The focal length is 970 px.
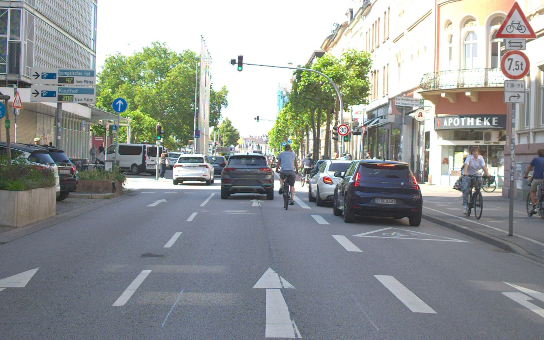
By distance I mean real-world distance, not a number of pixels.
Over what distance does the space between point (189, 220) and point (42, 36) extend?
3936 cm

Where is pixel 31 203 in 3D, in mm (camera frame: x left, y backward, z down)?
(4872, -19855, 739)

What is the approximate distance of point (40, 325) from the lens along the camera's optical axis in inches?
341

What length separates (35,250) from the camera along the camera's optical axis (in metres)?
15.4

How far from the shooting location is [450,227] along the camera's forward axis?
74.0 ft

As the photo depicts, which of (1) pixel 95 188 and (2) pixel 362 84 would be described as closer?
(1) pixel 95 188

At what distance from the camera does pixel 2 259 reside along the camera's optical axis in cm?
1401

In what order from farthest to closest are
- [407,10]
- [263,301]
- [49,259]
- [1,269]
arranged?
[407,10] > [49,259] > [1,269] > [263,301]

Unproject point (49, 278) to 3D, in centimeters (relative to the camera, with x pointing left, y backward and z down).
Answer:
(269, -1183, 135)

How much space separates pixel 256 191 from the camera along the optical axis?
1254 inches

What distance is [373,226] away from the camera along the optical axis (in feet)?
70.8

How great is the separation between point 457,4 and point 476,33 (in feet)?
6.50

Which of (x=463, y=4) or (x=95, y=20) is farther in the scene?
(x=95, y=20)

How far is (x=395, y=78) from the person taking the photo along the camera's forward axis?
70.9 metres

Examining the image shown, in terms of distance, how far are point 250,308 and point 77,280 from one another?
2.89 meters

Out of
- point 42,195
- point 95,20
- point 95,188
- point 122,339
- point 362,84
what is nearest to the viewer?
point 122,339

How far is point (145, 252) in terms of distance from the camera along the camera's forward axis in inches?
593

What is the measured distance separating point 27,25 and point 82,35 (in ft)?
51.7

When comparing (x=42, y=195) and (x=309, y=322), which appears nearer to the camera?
(x=309, y=322)

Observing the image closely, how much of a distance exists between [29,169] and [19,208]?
1.50 meters

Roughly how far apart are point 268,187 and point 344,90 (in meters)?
24.7

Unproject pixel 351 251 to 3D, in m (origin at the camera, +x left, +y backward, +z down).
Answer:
(-1.32, -15.79, 1.37)

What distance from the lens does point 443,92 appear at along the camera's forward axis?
5057 centimetres
